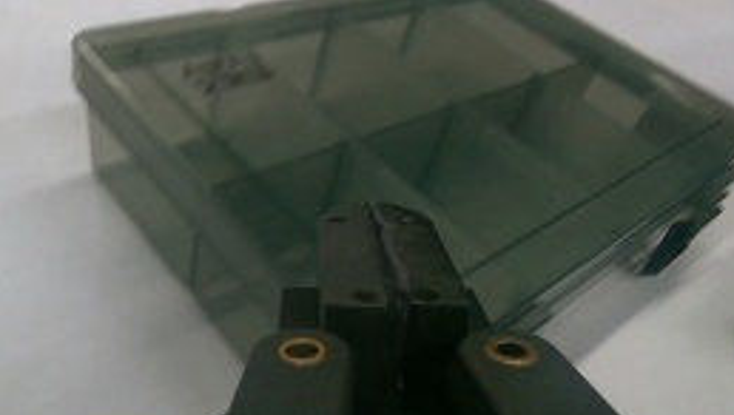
**Next: the point at (x=376, y=174) or the box at (x=413, y=137), which is closer to the camera?**
point at (x=376, y=174)

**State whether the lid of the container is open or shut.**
The container's lid is shut.

**what is distance of the point at (x=578, y=333) to the camera
Give it in centimeters. Digits only.**
20.3

**For this image, determine the depth of the point at (x=561, y=339). Give it in centimeters. Digits only.**
19.9

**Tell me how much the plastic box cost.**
The photo can't show what the plastic box cost.

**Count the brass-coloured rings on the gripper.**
Two rings.

